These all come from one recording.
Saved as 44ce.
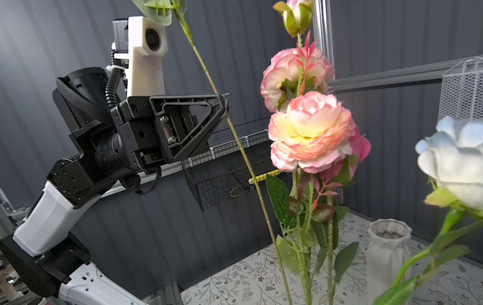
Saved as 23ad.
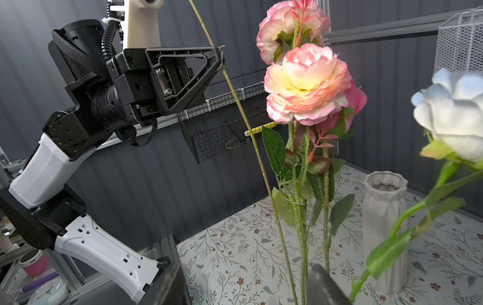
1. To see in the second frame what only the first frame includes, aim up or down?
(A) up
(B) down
(A) up
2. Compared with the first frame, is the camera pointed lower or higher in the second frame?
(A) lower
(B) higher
(A) lower
